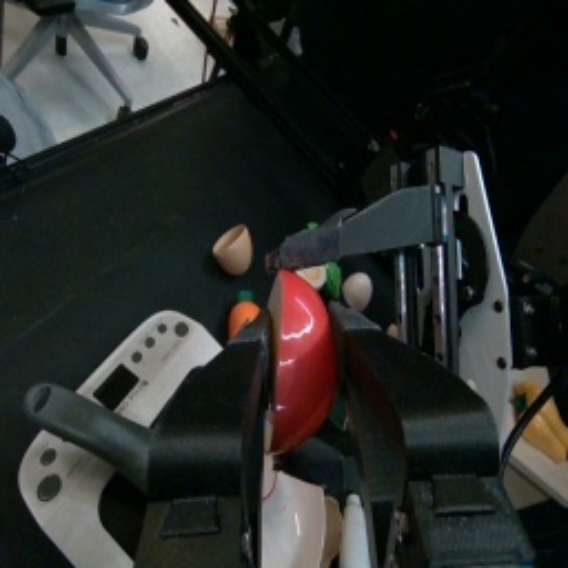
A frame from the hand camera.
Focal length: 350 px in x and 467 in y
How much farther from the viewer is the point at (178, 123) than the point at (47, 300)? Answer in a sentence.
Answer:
The additional distance from the camera to the point at (178, 123), beyond the point at (47, 300), is 17.0 cm.
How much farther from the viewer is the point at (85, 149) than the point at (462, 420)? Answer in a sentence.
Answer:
The additional distance from the camera to the point at (85, 149), beyond the point at (462, 420), is 28.4 cm.
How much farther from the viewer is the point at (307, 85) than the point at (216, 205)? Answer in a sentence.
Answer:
The additional distance from the camera to the point at (307, 85), beyond the point at (216, 205), is 22.6 cm.
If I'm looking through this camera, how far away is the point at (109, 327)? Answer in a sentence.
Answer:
The distance between the camera and the point at (109, 327) comes out to 28.8 cm.
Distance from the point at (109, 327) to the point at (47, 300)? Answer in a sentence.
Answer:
The real-world distance between the point at (47, 300) and the point at (109, 327) is approximately 4.8 cm.
